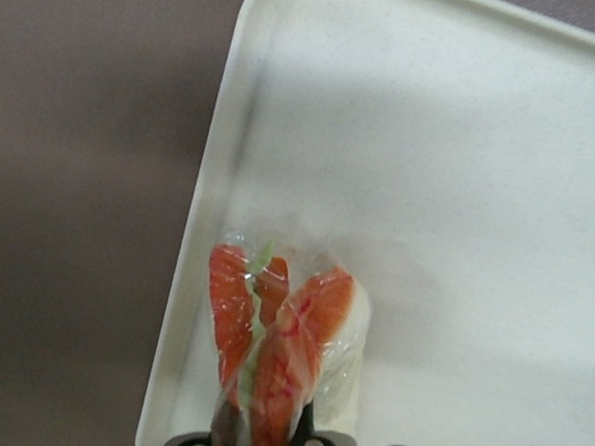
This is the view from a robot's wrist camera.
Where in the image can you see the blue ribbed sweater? not in frame
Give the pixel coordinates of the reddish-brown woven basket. no reddish-brown woven basket in view
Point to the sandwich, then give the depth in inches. <283, 320>, 6 inches
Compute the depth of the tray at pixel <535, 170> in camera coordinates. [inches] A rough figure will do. 7 inches
